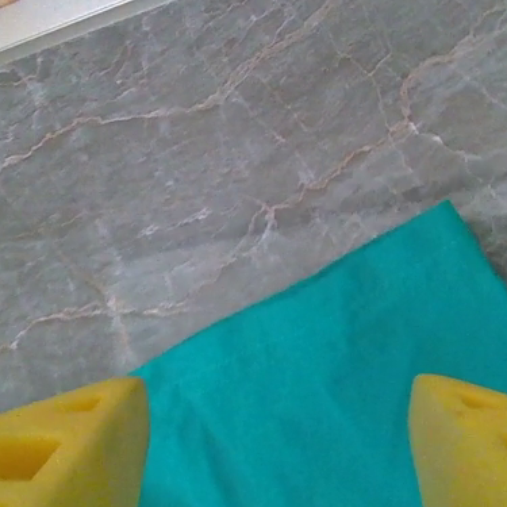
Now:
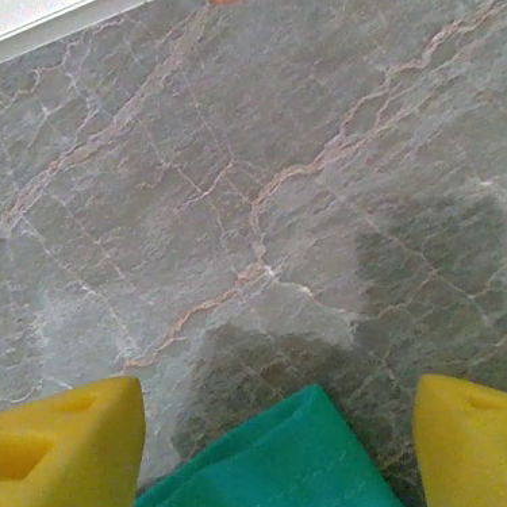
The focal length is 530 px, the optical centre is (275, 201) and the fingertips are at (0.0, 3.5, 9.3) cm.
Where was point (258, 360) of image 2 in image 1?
[400, 185]
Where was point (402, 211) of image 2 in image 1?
out of view
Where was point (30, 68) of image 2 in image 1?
out of view
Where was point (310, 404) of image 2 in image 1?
[438, 209]
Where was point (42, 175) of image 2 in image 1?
[249, 61]
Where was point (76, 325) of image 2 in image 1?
[269, 162]
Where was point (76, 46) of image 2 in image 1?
out of view
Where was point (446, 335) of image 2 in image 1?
out of view
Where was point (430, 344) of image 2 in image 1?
out of view
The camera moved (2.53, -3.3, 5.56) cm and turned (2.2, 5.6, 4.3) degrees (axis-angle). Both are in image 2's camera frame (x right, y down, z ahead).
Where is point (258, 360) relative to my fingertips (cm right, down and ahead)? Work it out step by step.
In image 1: (400, 185)
Lens distortion: small
Corrected for the turn = (400, 185) rotated by (-2.2, -5.6, -4.3) degrees = (346, 198)
Parallax in y = 198 − 360 = -162 px
Pixels from centre = 198 − 201 = -3 px
Depth = (focal length × move down − pixels from centre × move ahead) ÷ parallax = (530 × (-3.3) − (-3) × 5.56) ÷ (-162) = (-1749 − (-16.68)) ÷ (-162) = -1732.32 ÷ (-162) = 10.7 cm
Right of the camera = (x − centre x) × depth ÷ focal length = (258 − 275) × 10.7 ÷ 530 = -0.3 cm
Down from the camera = (y − centre y) × depth ÷ focal length = (360 − 201) × 10.7 ÷ 530 = 3.2 cm
Offset = (right, down, depth) − fingertips = (-0.3, 3.2, 10.7) − (0.0, 3.5, 9.3) = (-0.3, -0.3, 1.4) cm
Between the fingers? maybe
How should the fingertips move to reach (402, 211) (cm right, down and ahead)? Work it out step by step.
In image 1: out of view, so can't triangulate
Depth by eye ≈ 10.2 cm
Right of the camera = (x − centre x) × depth ÷ focal length = (402 − 275) × 10.2 ÷ 530 = 2.4 cm
Down from the camera = (y − centre y) × depth ÷ focal length = (211 − 201) × 10.2 ÷ 530 = 0.2 cm
Offset = (right, down, depth) − fingertips = (2.4, 0.2, 10.2) − (0.0, 3.5, 9.3) = (2.4, -3.3, 0.9) cm
Between the fingers? no
